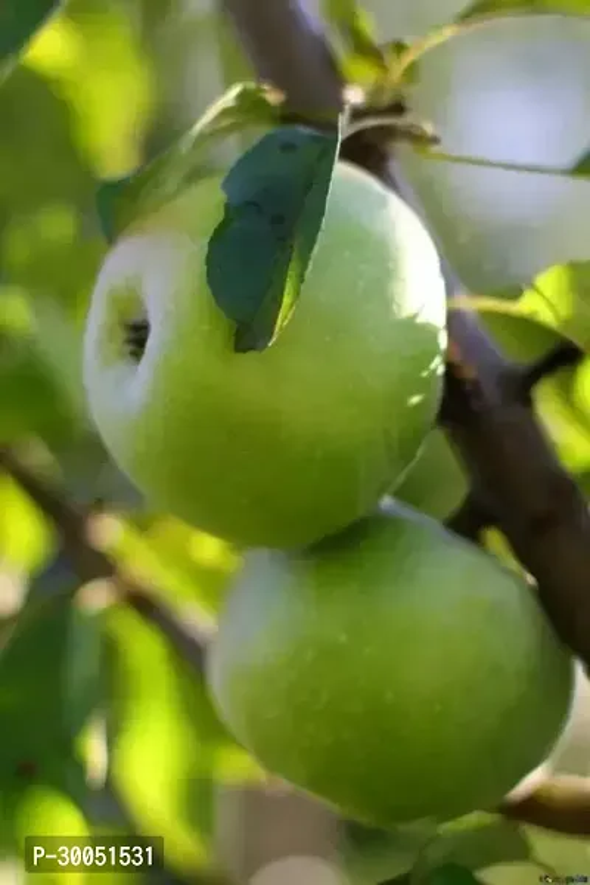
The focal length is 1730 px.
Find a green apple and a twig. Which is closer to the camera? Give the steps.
Green apple: pixel (282, 394), depth ≈ 33.3 cm
Twig: pixel (550, 365), depth ≈ 38.1 cm
Compare the depths: 33.3 < 38.1
Closer: green apple
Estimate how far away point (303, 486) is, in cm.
34.2
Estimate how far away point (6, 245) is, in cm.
53.4
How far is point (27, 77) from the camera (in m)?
0.513
